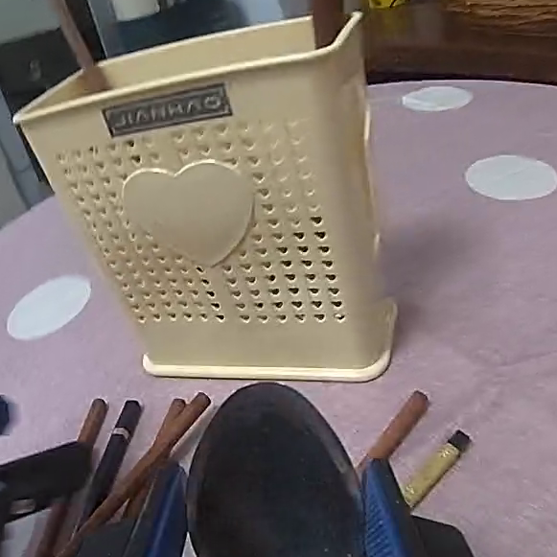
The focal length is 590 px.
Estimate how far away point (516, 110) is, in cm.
48.4
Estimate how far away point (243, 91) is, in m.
0.19
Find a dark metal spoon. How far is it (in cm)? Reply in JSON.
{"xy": [273, 499], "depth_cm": 12.2}
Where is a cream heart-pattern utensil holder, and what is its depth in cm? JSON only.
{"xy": [215, 183], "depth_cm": 22.3}
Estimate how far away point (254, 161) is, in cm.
21.5
